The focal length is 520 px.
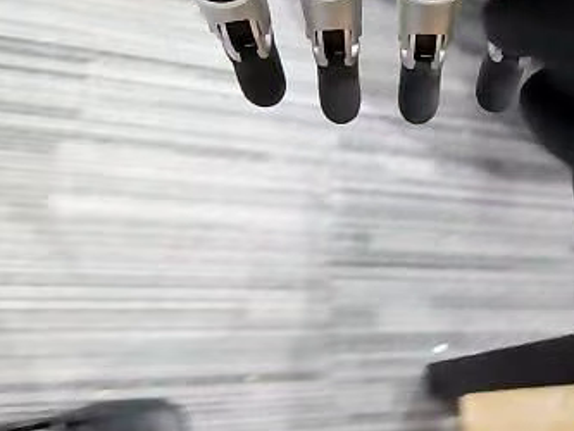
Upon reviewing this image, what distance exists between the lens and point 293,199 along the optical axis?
27.79 inches

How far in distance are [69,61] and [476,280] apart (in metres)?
0.600

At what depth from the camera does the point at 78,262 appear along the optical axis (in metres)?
0.646

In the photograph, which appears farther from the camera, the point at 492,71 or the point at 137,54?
the point at 137,54

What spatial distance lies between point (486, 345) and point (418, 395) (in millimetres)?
123

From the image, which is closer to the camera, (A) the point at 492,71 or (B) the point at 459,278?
(A) the point at 492,71

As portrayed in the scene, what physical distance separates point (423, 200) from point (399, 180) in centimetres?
4.6

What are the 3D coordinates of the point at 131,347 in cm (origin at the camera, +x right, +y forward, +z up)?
(-16.7, 61.9, -14.8)

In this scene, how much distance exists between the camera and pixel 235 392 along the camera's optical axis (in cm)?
61.1

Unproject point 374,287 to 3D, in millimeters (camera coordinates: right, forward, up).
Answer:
(116, 676, -95)

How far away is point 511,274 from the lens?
0.706 meters

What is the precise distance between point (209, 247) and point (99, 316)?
0.458 ft

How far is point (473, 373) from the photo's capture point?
563 mm

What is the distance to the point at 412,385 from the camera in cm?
63.6

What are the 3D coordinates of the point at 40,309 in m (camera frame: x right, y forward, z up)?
(-0.259, 0.625, -0.103)

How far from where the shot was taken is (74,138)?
0.700 meters

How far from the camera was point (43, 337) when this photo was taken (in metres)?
0.616

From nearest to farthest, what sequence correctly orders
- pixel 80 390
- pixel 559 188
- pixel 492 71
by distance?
pixel 492 71 < pixel 80 390 < pixel 559 188

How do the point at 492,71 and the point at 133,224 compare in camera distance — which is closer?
the point at 492,71

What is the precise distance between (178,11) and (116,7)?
7.6 cm

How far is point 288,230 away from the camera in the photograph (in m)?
0.690

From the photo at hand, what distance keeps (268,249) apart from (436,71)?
0.518 meters

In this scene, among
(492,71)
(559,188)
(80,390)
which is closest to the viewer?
(492,71)
